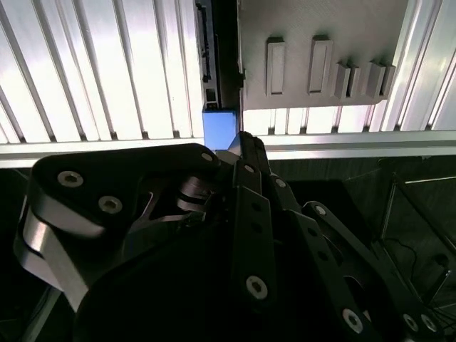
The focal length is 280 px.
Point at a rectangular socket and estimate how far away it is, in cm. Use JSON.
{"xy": [322, 45], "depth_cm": 28.3}
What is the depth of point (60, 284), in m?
0.075
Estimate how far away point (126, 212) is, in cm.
7.6
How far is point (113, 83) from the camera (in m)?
0.320
